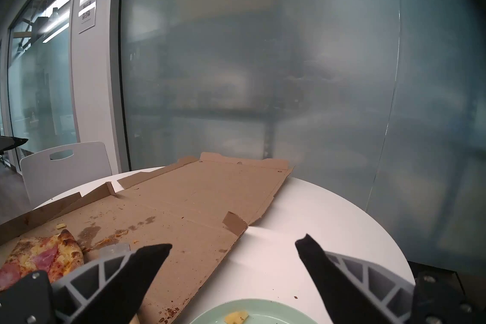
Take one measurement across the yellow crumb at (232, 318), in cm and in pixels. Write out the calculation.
Physical size ≈ 2.8 cm
Opposite edges: (224, 318), (246, 318)
Apparent size = 246 − 224 = 22 px
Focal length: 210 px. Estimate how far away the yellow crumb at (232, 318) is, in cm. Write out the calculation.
Depth = focal length × physical size / apparent size = 210 × 2.8 / 22 = 26.7 cm
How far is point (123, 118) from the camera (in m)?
1.235
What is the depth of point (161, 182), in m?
0.684
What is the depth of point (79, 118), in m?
1.340
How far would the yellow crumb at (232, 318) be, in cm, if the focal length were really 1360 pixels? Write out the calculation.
Depth = focal length × physical size / apparent size = 1360 × 2.8 / 22 = 173.1 cm
